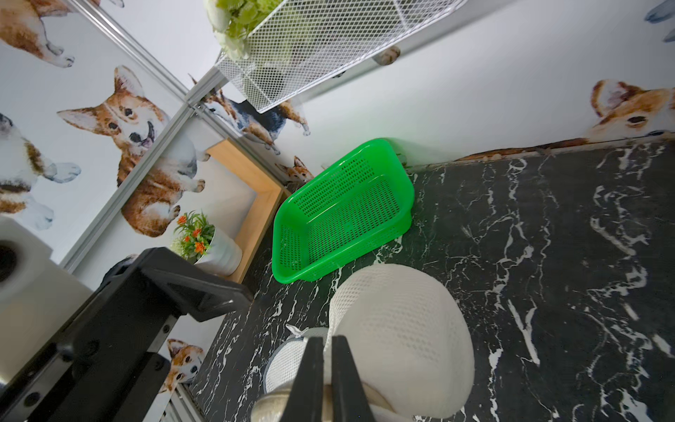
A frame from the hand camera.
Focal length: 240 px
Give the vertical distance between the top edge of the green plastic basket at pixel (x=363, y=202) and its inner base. 93 mm.
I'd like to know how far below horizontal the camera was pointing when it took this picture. 40 deg.
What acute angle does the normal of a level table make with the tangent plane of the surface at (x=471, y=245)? 90 deg.
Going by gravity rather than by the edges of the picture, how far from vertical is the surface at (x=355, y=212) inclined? 88 deg.
